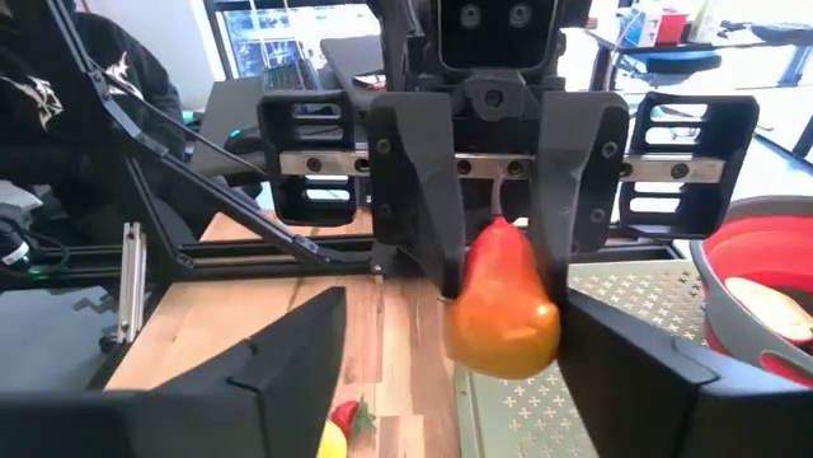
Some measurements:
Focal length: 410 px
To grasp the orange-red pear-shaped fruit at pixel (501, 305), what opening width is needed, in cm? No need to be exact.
2 cm
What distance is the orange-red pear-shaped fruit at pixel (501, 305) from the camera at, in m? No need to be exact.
0.09 m
